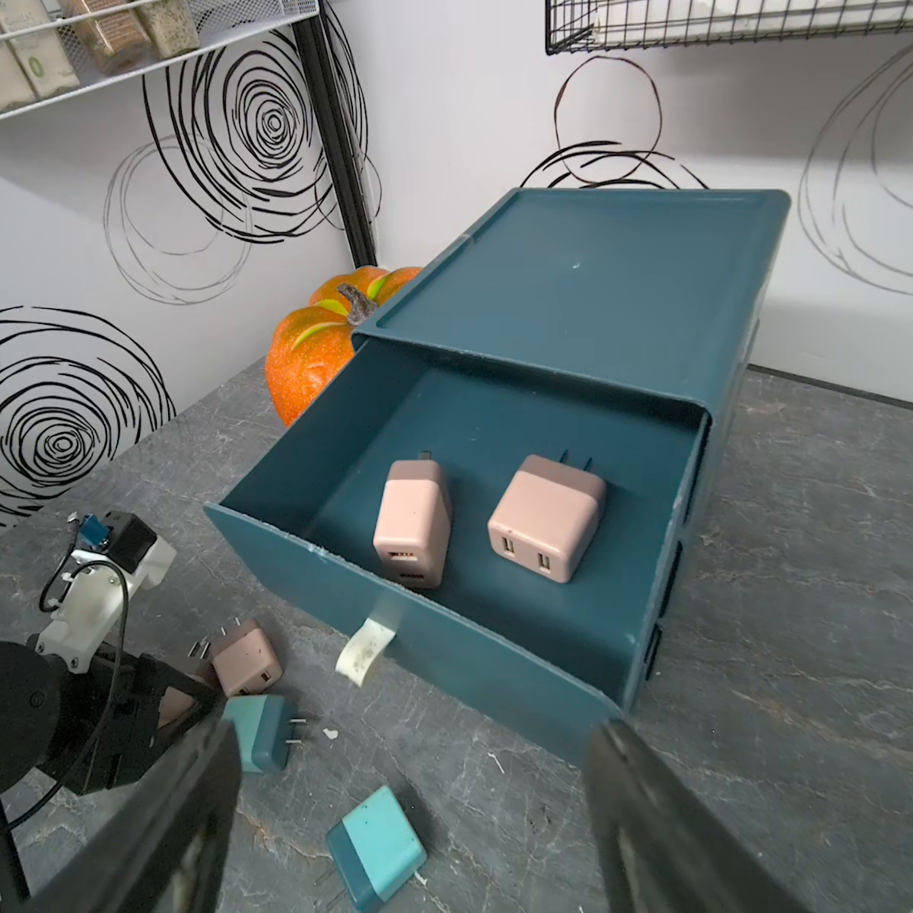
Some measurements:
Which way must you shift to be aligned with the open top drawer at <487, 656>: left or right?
right
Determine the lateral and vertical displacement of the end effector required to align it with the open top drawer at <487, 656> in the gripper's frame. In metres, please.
right 0.024 metres, down 0.042 metres
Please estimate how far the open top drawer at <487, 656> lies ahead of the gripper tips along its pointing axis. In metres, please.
0.060 metres
